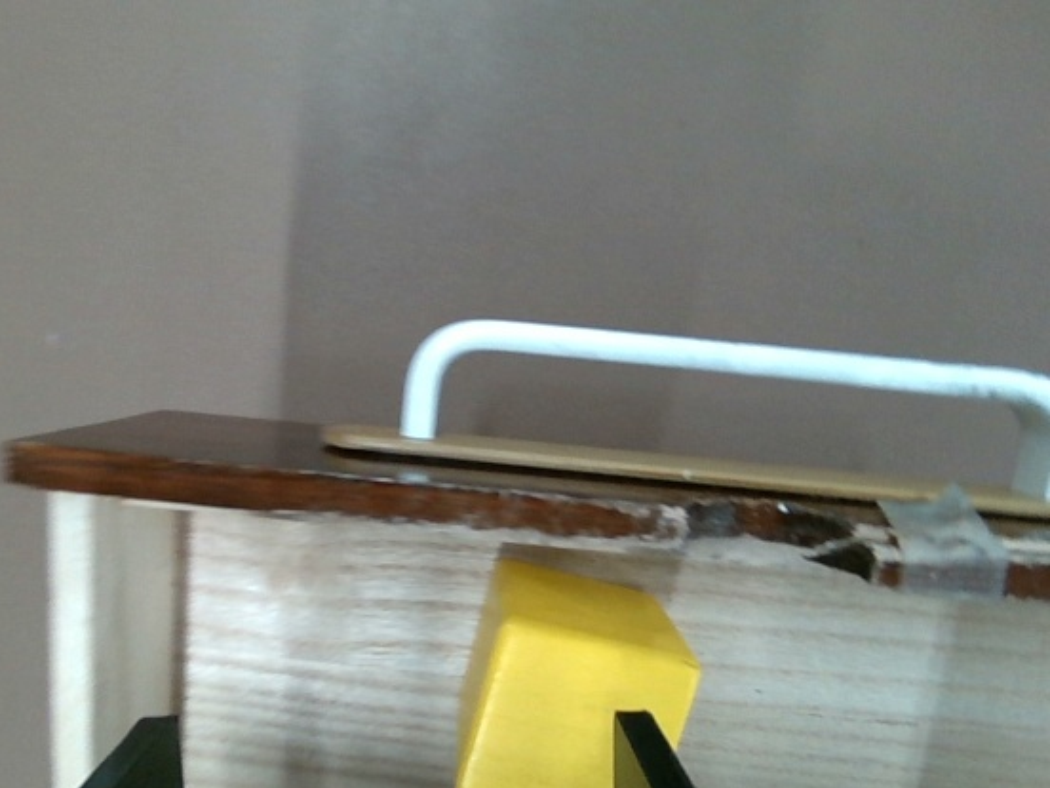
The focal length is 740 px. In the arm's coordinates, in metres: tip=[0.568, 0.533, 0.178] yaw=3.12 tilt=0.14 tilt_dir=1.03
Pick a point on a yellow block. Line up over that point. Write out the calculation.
Yellow block: at (575, 648)
Going straight down, the gripper lands at: (422, 608)
Error right in the picture ≈ 0.040 m
Error up in the picture ≈ 0.013 m, after correcting for the viewing angle (in raw pixels, the point is below the landing spot)
Picture right, in the arm's axes = (cos(yaw), sin(yaw)) = (cos(3.12), sin(3.12)) = (-1.000, 0.022)
Picture up, in the arm's axes = (-sin(yaw), cos(yaw)) = (-0.022, -1.000)
Move = error right × picture right + error up × picture up = 0.040 × (-1.000, 0.022) + 0.013 × (-0.022, -1.000) = (-0.040, -0.012) m
Target = tip + move = (0.568, 0.533) + (-0.040, -0.012) = (0.528, 0.521) m
Distance to move = √((-0.040)² + (-0.012)²) = 0.042 m
Lined up already (within 0.02 m)? 0.042 ≥ 0.02, so no
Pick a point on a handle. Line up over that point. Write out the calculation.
Handle: at (879, 372)
Going straight down, the gripper lands at: (422, 608)
Error right in the picture ≈ 0.112 m
Error up in the picture ≈ 0.075 m
Picture right, in the arm's axes = (cos(yaw), sin(yaw)) = (cos(3.12), sin(3.12)) = (-1.000, 0.022)
Picture up, in the arm's axes = (-sin(yaw), cos(yaw)) = (-0.022, -1.000)
Move = error right × picture right + error up × picture up = 0.112 × (-1.000, 0.022) + 0.075 × (-0.022, -1.000) = (-0.114, -0.073) m
Target = tip + move = (0.568, 0.533) + (-0.114, -0.073) = (0.454, 0.460) m
Distance to move = √((-0.114)² + (-0.073)²) = 0.135 m
Lined up already (within 0.02 m)? 0.135 ≥ 0.02, so no
